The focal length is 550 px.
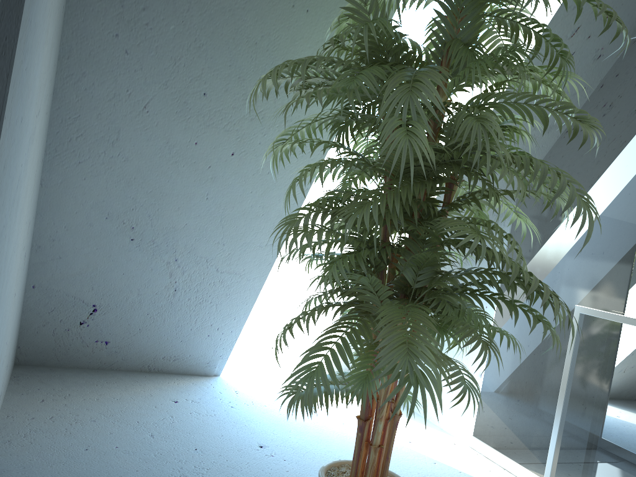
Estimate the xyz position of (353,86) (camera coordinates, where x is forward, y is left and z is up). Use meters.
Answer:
(1.43, -0.09, 0.39)

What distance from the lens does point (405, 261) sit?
5.30ft

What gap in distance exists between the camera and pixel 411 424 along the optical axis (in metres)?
3.11

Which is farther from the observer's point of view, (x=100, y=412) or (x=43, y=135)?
(x=100, y=412)

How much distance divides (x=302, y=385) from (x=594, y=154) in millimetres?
1881

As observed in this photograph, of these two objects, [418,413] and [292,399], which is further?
[418,413]

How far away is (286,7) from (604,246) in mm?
1659

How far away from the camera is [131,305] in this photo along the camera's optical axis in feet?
9.22

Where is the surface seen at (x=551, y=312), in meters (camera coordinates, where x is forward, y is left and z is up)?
(2.58, -1.09, -0.35)

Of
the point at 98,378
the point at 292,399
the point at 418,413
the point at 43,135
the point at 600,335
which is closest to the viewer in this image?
the point at 292,399

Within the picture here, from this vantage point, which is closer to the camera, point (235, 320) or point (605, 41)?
point (605, 41)

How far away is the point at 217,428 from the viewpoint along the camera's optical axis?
8.31 ft

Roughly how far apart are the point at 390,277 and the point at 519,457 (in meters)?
1.49

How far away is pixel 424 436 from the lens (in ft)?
9.63

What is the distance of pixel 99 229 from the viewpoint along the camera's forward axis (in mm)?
2463

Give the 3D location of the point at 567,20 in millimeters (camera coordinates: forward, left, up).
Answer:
(2304, -1043, 911)

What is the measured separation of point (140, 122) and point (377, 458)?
4.97 feet

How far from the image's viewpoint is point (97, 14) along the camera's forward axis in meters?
1.88

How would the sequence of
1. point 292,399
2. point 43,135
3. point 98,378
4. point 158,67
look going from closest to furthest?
point 292,399 < point 43,135 < point 158,67 < point 98,378

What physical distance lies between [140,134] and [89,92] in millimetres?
244

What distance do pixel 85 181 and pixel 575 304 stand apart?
2195 mm

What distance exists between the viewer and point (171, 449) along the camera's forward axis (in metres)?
2.21

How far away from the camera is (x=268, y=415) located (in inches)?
111
